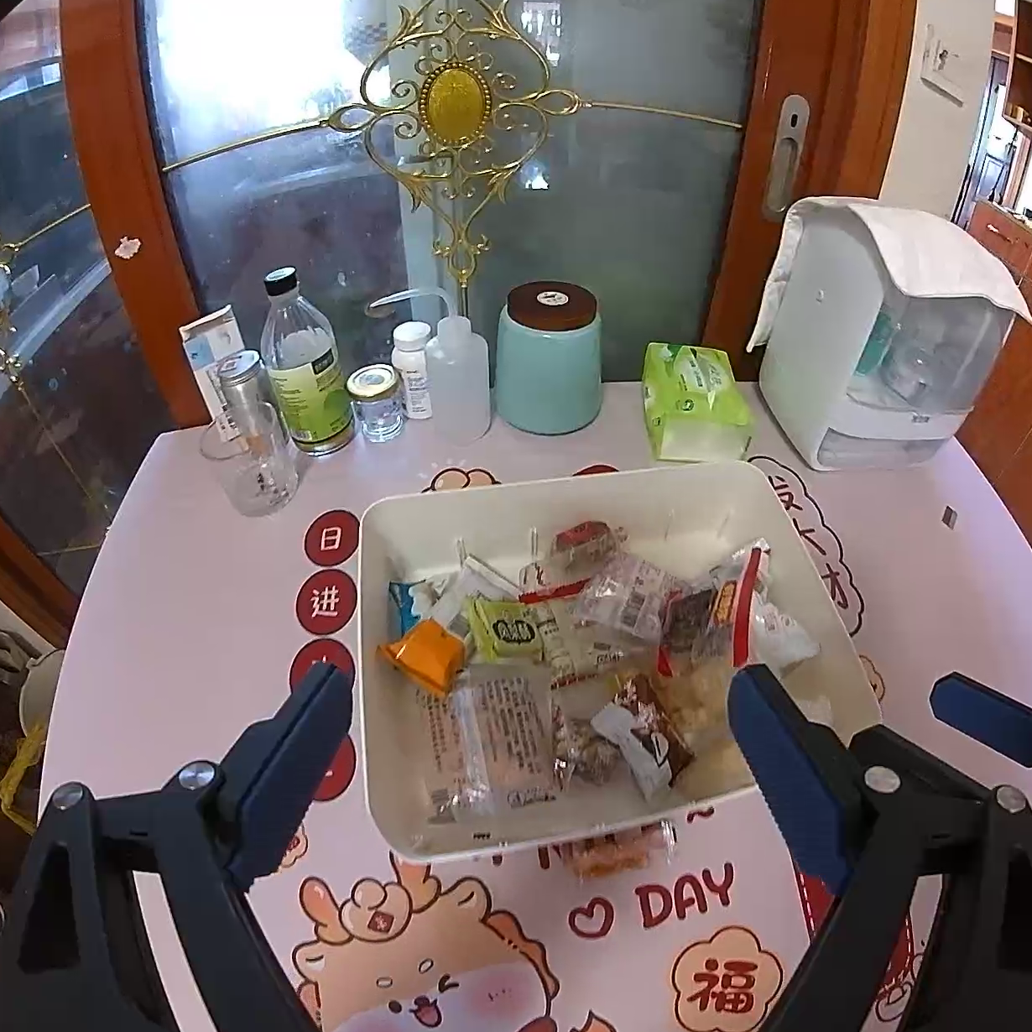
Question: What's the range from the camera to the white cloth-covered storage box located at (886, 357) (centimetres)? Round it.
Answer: around 41cm

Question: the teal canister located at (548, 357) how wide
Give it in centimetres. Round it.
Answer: around 10cm

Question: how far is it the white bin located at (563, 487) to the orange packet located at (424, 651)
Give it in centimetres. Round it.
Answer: around 15cm

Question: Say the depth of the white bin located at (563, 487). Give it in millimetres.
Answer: around 373mm

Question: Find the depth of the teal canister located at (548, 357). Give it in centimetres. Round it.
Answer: around 45cm

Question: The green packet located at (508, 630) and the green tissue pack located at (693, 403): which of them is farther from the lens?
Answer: the green tissue pack

